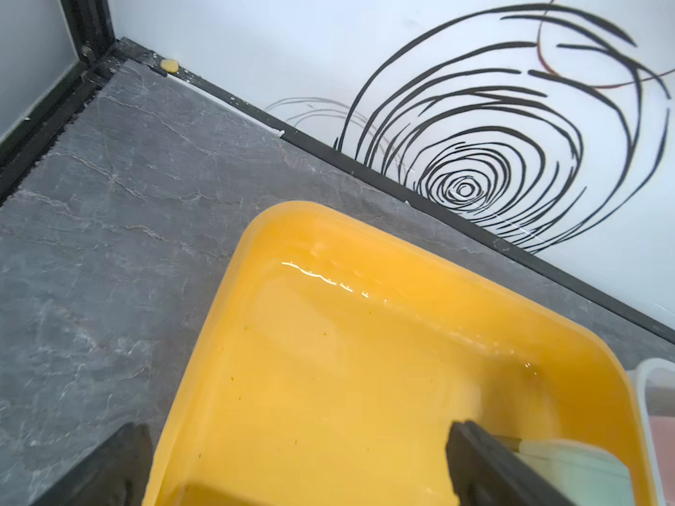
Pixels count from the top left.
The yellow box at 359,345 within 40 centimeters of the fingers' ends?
yes

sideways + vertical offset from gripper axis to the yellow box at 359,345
right by 5.4 centimeters and down by 10.7 centimeters

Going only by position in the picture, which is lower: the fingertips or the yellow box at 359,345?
the fingertips

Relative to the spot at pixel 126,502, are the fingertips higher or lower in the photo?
higher

